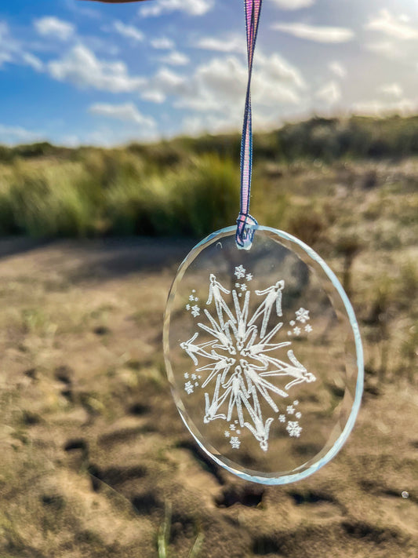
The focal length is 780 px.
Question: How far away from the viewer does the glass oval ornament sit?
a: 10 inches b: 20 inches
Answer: a

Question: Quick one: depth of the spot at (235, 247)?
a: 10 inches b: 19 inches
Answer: a

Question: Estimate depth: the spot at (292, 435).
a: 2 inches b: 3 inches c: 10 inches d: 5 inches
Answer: c

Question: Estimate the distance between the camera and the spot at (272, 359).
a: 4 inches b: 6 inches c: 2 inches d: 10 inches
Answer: d

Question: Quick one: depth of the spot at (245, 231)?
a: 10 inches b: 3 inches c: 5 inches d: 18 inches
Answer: a

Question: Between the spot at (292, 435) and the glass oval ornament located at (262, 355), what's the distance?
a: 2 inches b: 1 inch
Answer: b

